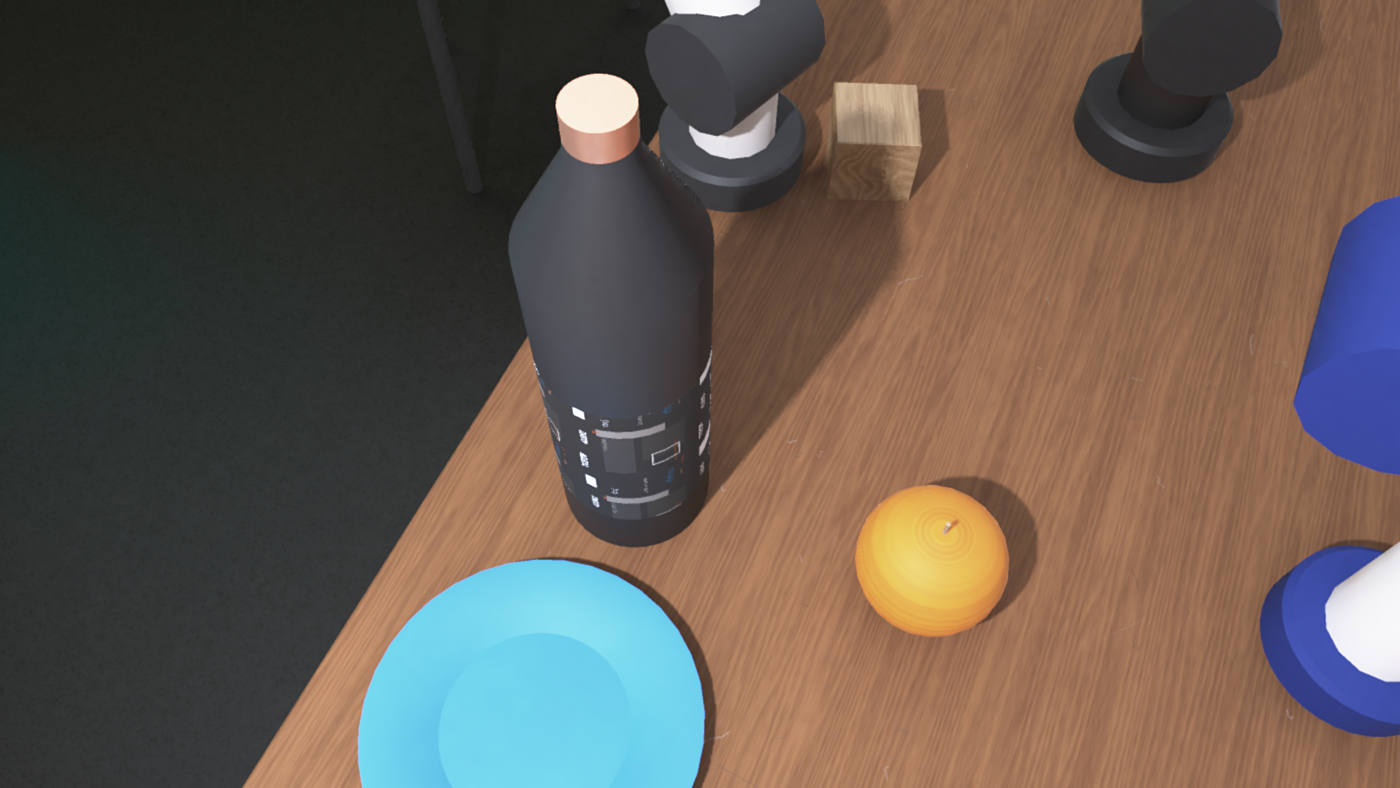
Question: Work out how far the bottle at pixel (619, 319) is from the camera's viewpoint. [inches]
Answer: approximately 17.4in

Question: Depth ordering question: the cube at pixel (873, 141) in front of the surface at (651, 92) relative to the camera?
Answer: yes

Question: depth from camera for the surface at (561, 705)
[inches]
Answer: approximately 23.2in

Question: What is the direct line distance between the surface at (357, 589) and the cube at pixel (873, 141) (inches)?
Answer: approximately 42.3in

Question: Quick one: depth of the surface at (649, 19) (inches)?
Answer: approximately 83.0in

